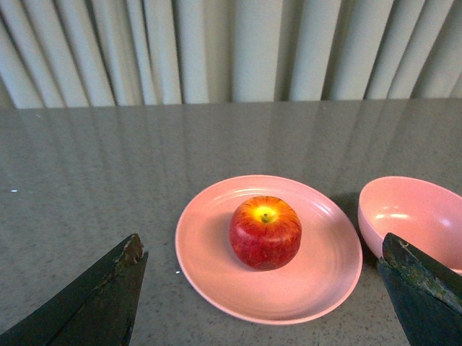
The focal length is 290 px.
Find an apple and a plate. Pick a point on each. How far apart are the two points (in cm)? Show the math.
Apple: at (266, 233), depth ≈ 25.8 cm
Plate: at (209, 267), depth ≈ 29.7 cm
Gap across the image ≈ 6.8 cm
Depth gap = 29.7 - 25.8 = 3.9 cm
Total distance = √(gap across the image² + depth gap²) = √(6.8² + 3.9²) = 7.8 cm
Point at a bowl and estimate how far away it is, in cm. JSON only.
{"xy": [412, 216], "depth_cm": 35.6}
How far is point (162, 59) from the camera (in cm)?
55.9
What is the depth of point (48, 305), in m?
0.066
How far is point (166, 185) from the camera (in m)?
0.410
